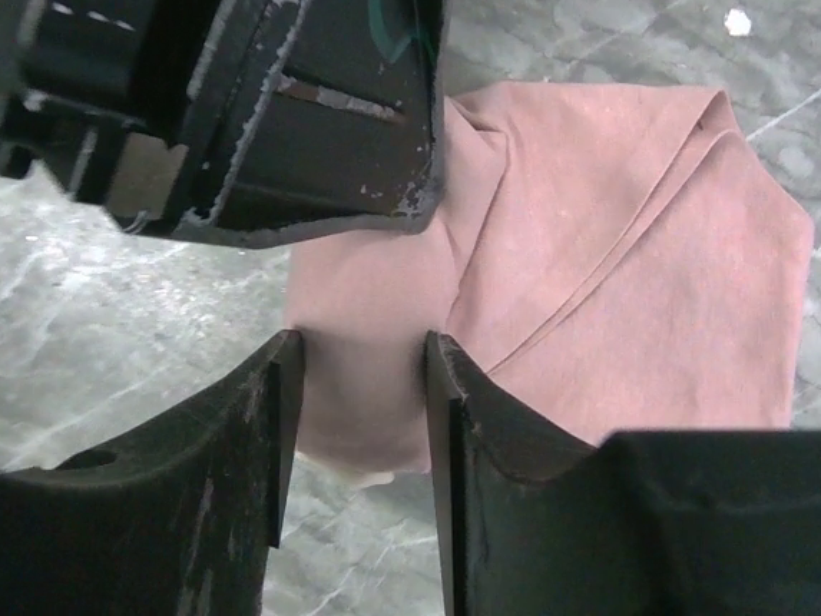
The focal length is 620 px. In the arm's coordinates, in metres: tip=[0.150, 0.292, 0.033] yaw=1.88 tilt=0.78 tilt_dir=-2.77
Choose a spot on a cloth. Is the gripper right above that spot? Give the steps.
Cloth: pixel (603, 264)
Going straight down, the gripper lands at: (365, 347)
Gap right in the picture ≈ 0.060 m
Gap up in the picture ≈ 0.019 m
Picture right, in the arm's axes = (cos(yaw), sin(yaw)) = (cos(1.88), sin(1.88)) = (-0.304, 0.953)
Picture up, in the arm's axes = (-sin(yaw), cos(yaw)) = (-0.953, -0.304)
Move = gap right · picture right + gap up · picture up = 0.060 · (-0.304, 0.953) + 0.019 · (-0.953, -0.304) = (-0.036, 0.051) m
New position = tip + move = (0.150, 0.292) + (-0.036, 0.051) = (0.114, 0.343) m
Distance to move = √((-0.036)² + 0.051²) = 0.062 m
Lined up (within 0.02 m)? 0.062 ≥ 0.02, so no
